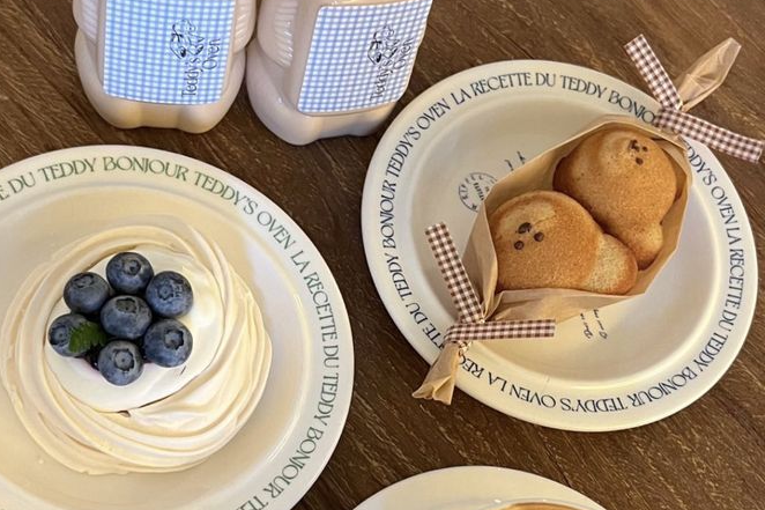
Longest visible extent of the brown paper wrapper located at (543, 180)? Around 17.4 cm long.
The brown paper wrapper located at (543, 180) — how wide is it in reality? It's about 6.2 cm across.
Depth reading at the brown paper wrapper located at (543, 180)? About 64.7 cm.
